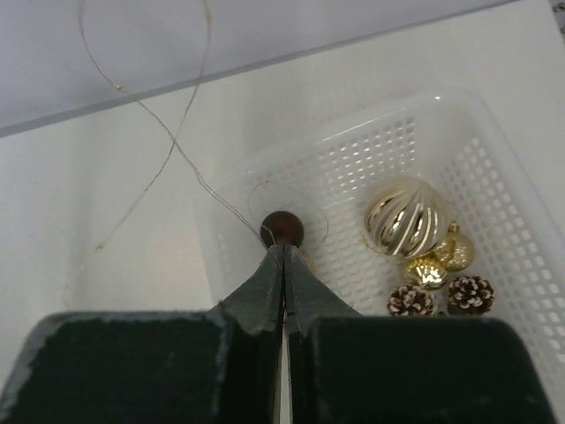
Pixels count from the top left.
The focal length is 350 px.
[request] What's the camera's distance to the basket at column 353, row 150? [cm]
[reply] 33 cm.
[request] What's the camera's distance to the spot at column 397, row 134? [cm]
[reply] 32 cm.
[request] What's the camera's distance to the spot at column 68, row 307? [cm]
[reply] 45 cm.
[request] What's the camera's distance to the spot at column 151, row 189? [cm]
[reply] 46 cm.
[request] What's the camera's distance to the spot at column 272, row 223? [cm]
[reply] 36 cm.
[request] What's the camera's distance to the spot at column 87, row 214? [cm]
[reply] 48 cm.
